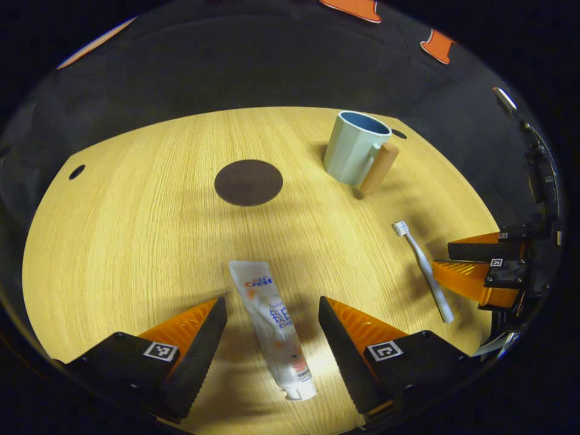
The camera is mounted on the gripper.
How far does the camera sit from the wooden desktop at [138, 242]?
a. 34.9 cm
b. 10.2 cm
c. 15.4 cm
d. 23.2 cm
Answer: c
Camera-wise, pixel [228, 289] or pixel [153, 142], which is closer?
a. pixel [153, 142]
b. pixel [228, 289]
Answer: b
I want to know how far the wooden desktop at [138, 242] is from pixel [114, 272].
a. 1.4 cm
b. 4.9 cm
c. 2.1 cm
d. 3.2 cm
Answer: b
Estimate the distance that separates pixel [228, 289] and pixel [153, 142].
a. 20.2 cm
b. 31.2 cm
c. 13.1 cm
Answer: b
